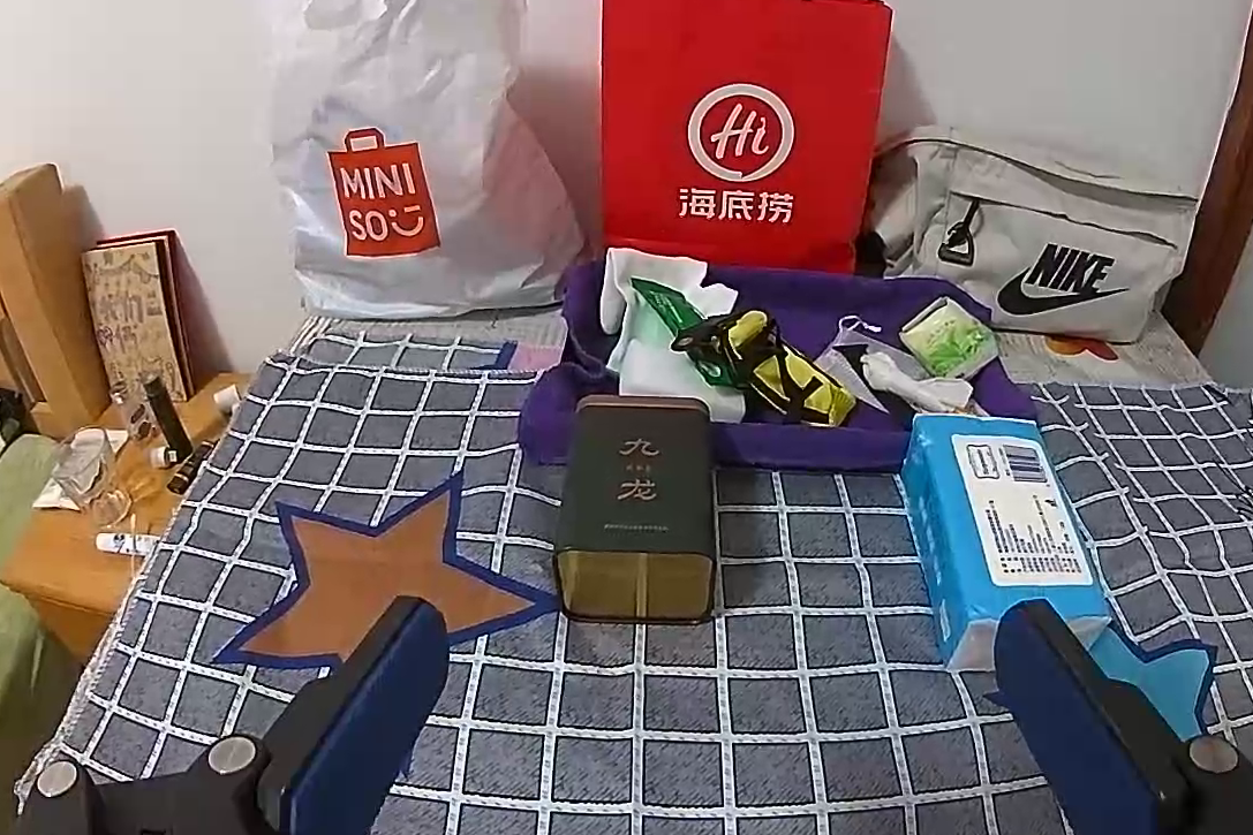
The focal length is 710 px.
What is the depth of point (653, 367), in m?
0.467
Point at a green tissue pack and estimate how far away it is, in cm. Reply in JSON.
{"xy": [948, 339], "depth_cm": 54.5}
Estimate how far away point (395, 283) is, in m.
0.531
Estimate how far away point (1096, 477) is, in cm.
47.6
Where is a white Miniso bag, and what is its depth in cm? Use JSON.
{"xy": [400, 151], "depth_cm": 44.6}
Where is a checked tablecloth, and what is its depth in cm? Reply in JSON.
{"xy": [734, 763], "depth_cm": 31.0}
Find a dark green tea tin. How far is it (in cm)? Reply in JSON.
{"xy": [633, 509], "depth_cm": 35.2}
